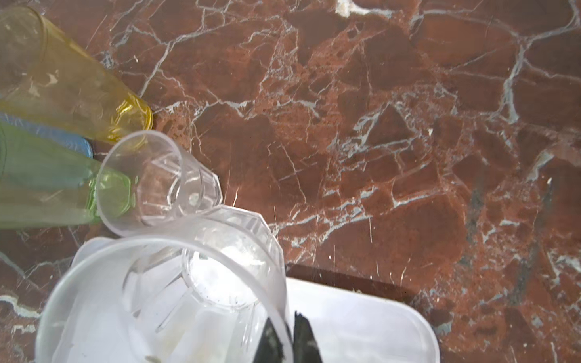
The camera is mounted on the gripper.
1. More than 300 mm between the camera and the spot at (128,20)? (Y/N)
Y
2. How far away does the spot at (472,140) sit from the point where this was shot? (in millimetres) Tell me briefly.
Approximately 257 mm.
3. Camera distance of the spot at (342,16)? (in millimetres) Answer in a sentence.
Its depth is about 307 mm.
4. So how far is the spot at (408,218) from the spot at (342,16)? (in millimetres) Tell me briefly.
Roughly 222 mm in a straight line.
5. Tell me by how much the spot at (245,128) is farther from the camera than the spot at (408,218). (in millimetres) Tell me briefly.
51 mm more distance.
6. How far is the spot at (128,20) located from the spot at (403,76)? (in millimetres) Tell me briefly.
About 381 mm apart.
